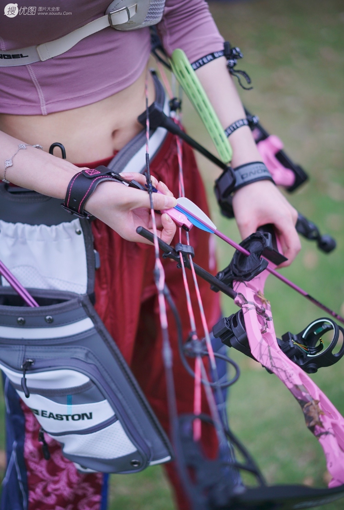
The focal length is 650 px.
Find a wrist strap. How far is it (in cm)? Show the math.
Location: (87, 188)
Opposite edges: (63, 207), (113, 171)
Size in pixels = √((113 - 63)² + (207 - 171)²) = 62 px
True size ≈ 6.9 cm
Distance from the camera = focal length × true size / size in pixels = 650 × 6.9 / 62 = 72.3 cm
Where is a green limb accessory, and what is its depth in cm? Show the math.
Location: (201, 102)
Opposite edges: (174, 50), (229, 160)
Size in pixels = √((229 - 174)² + (160 - 50)²) = 123 px
True size ≈ 17.2 cm
Distance from the camera = focal length × true size / size in pixels = 650 × 17.2 / 123 = 90.9 cm
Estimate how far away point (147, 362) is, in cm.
105.4
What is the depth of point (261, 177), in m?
0.881
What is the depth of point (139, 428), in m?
0.836
